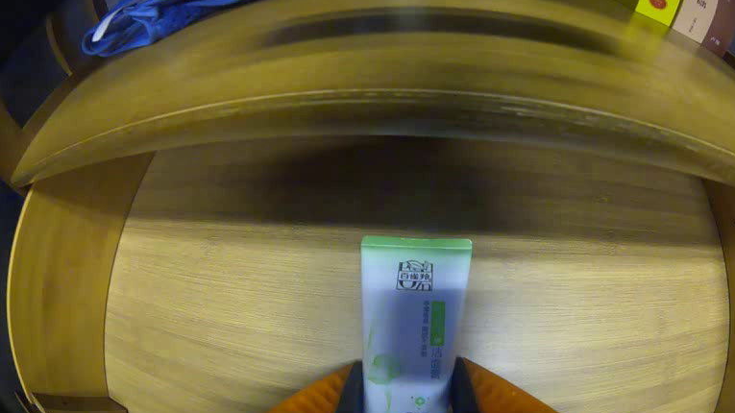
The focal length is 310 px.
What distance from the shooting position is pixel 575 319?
0.11m

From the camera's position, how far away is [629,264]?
4.53 inches

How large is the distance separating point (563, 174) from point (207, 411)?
24.3 centimetres

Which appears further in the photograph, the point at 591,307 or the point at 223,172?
the point at 223,172

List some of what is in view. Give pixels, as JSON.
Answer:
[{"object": "countertop", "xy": [419, 81]}, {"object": "wooden drawer", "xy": [73, 292]}]

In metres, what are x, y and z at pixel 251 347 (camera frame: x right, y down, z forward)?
(-0.059, 0.075, 0.132)

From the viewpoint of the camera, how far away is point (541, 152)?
14.4 cm

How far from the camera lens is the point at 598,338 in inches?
4.15

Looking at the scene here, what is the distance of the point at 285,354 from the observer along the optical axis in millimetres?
128

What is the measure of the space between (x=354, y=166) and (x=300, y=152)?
0.03 m

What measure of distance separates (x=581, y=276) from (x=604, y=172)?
0.07 meters

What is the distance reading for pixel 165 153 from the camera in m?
0.19

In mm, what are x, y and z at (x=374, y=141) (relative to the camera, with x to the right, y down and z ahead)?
(3, -38, 159)

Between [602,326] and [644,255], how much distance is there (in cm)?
5.0

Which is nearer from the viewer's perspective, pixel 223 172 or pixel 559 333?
pixel 559 333

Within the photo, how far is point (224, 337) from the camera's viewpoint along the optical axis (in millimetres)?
135

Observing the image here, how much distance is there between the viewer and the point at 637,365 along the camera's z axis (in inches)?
3.69
